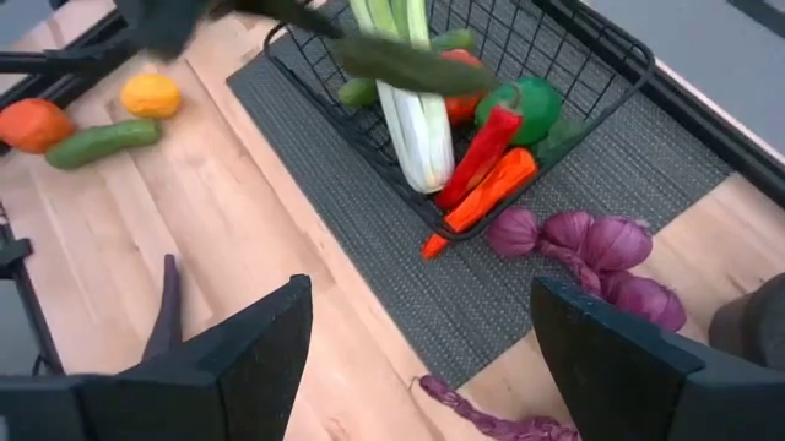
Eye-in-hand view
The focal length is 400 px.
Which way in the image should the orange-red pepper at x=513, y=172 be dragged so it ends up nearer the green cucumber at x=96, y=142, left or right? Answer: left
If this photo were printed and then turned round through a full circle, which side would the green cucumber be on, left or right? Answer: left
